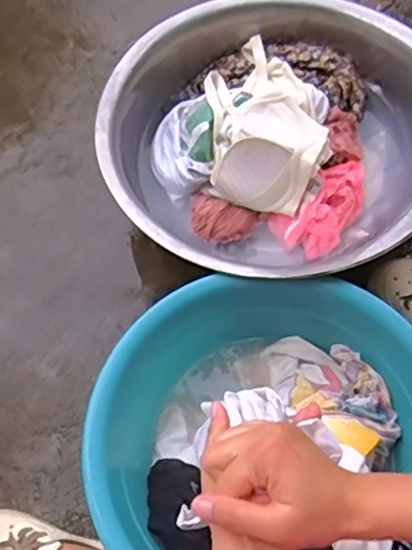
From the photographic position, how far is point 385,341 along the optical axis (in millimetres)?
763

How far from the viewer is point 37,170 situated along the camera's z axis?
41.19 inches

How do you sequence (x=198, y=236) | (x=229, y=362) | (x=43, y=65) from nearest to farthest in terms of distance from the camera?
(x=229, y=362), (x=198, y=236), (x=43, y=65)

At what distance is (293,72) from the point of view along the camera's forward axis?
0.995 meters

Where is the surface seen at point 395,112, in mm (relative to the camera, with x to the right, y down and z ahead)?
(312, -266, 992)

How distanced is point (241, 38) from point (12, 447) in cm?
75.7

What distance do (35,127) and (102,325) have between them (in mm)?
395

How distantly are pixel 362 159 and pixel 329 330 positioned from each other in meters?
0.316

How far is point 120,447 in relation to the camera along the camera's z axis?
75.8cm

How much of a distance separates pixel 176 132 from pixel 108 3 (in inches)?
14.15

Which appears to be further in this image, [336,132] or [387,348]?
[336,132]

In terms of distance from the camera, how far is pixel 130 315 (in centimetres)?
93.8

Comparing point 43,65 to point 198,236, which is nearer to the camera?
point 198,236

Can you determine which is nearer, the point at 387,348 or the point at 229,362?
the point at 387,348

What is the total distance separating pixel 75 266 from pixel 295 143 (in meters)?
0.396

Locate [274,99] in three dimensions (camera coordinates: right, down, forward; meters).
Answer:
(0.106, -0.270, 0.941)

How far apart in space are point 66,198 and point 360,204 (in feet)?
1.586

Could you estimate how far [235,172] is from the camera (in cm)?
90.5

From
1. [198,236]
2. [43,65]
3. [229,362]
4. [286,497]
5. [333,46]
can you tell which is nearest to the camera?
[286,497]

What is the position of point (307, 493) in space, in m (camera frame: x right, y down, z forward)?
(0.064, 0.137, 0.365)

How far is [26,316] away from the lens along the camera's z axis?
0.939 metres

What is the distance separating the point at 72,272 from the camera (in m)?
0.966

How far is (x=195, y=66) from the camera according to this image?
105.3 cm
